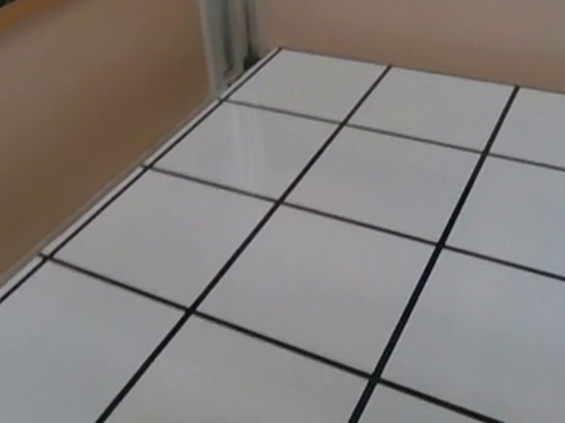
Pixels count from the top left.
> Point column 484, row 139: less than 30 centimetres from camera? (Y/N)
N
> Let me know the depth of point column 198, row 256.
35.8 centimetres
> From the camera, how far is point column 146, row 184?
41.7 centimetres
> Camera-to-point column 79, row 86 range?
43.3 centimetres
